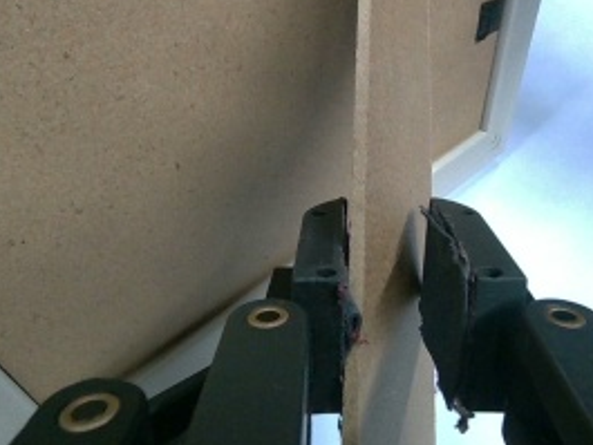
Q1. Now determine: pixel (x=578, y=137) or pixel (x=401, y=305), which is farther from the camera? Reply in plain English.
A1. Pixel (x=578, y=137), I'd say.

Q2. Give the depth of the brown fibreboard easel leg @ (x=394, y=126) relative to the camera. No need to be exact. Reply in plain English.
A2. 10 cm, roughly.

Q3. What is the depth value of pixel (x=146, y=32)? No need to be exact. Reply in plain English.
A3. About 12 cm from the camera.

Q4. Say the depth of pixel (x=327, y=381). No need to be exact. Reply in plain English.
A4. Roughly 8 cm.

